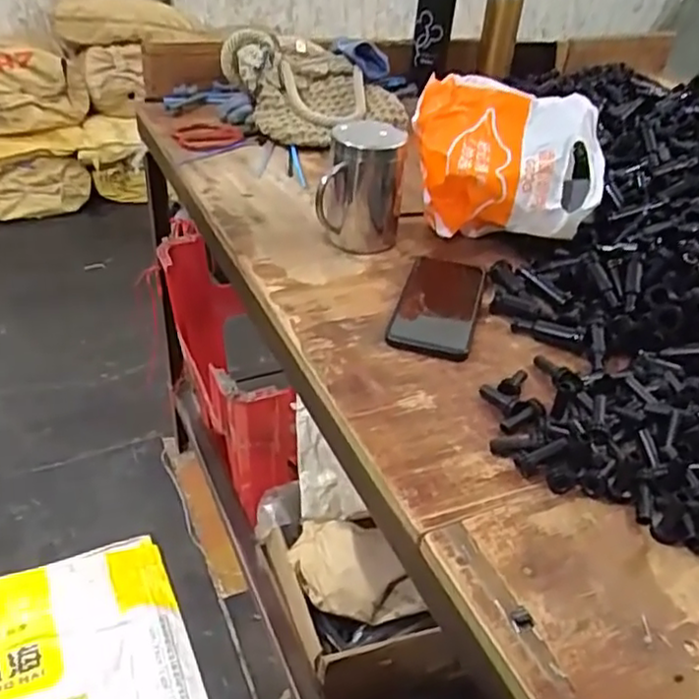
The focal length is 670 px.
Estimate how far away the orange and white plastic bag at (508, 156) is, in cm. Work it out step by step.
Endpoints: (418, 156), (604, 156)
Actual size ≈ 19.9 cm
Apparent size = 604 - 418 = 186 px
Depth = focal length × actual size / apparent size = 670 × 19.9 / 186 = 71.7 cm
